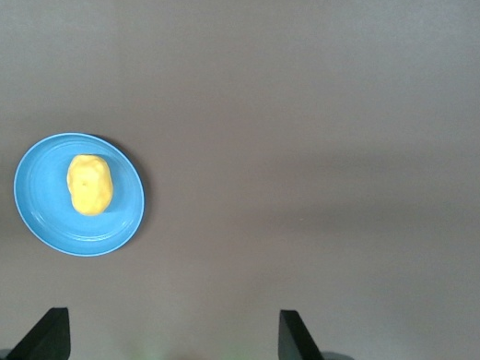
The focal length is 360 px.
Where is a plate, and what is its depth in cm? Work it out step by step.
Position in the image: (73, 233)
Edge pixels: (15, 194), (143, 194)
Size in pixels = 143 - 15 = 128 px
Real size ≈ 19.9 cm
Distance = focal length * real size / size in pixels = 360 * 19.9 / 128 = 56.0 cm
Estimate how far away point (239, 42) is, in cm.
49.0
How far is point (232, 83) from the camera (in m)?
0.506
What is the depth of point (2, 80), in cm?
51.2
